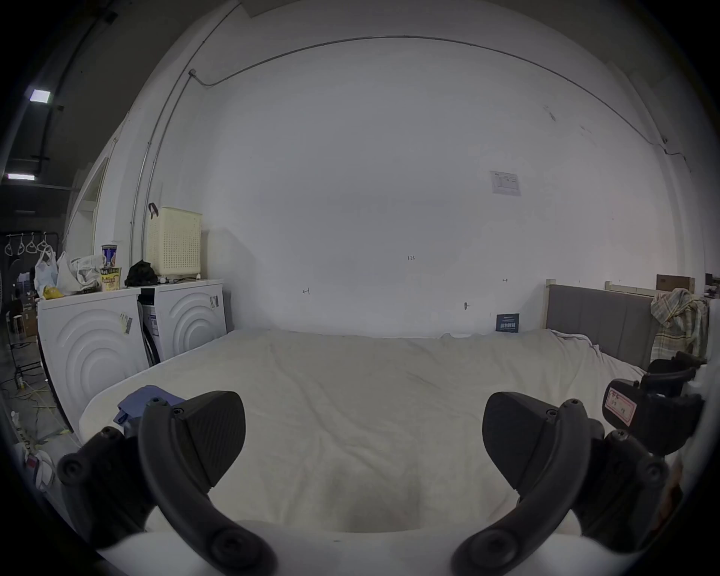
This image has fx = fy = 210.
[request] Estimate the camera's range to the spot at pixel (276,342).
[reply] ~102.5 cm
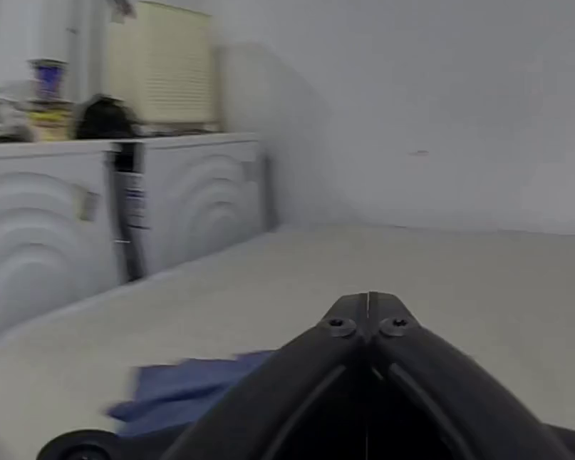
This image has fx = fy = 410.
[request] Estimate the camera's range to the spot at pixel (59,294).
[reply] ~90.4 cm
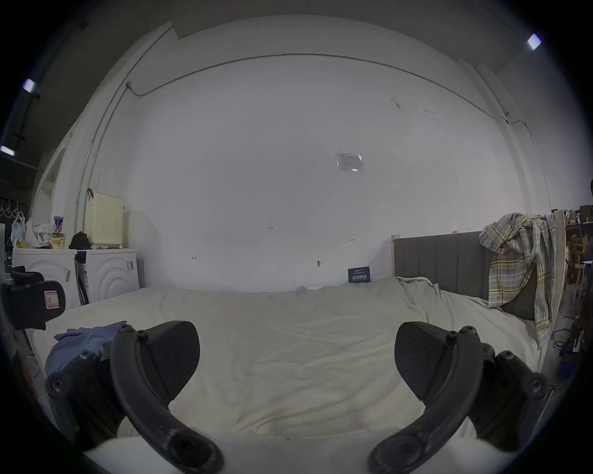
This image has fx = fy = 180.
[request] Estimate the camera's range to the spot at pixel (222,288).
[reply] ~123.7 cm
